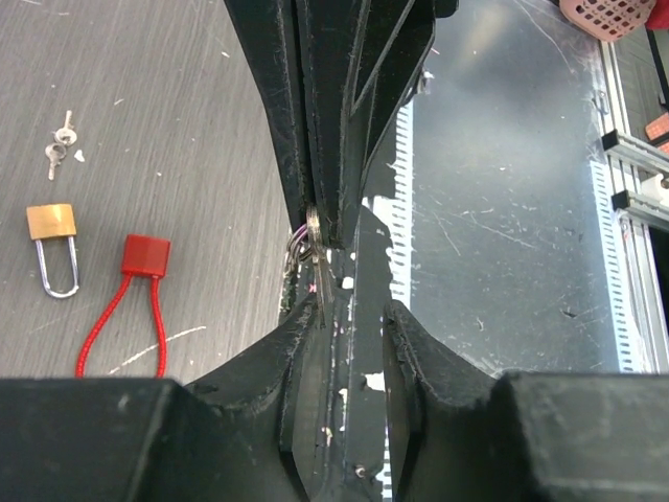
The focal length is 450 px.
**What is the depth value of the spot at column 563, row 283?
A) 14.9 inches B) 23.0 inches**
B

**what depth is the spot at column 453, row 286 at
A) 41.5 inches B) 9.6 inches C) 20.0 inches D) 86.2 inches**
C

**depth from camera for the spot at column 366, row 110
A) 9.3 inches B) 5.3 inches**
B

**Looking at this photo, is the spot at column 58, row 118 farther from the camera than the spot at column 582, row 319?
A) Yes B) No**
B

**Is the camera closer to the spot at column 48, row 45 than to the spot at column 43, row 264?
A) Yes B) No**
B

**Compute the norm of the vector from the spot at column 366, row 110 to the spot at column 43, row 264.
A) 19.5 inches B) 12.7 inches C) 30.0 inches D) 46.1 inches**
B

